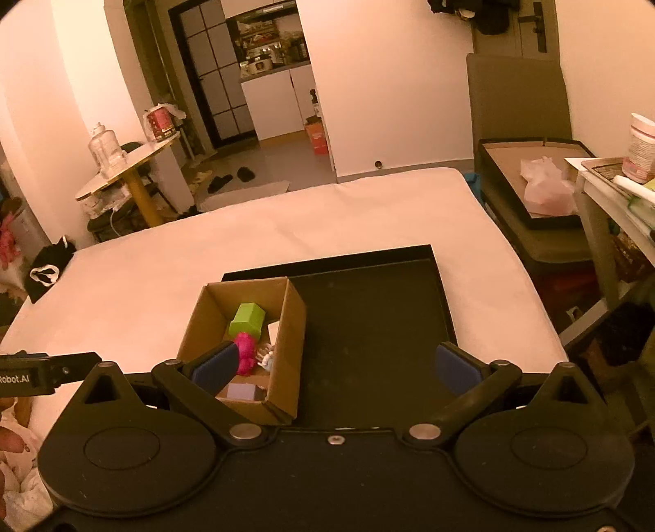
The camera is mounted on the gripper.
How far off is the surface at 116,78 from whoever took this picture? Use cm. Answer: About 116.9 cm.
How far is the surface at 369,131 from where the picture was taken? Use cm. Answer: About 152.5 cm.
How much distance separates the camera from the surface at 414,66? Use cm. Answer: About 125.6 cm.
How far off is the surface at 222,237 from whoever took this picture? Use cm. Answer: About 74.5 cm.
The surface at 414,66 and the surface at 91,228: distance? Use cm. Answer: About 196.8 cm.
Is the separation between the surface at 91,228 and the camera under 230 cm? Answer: Yes.
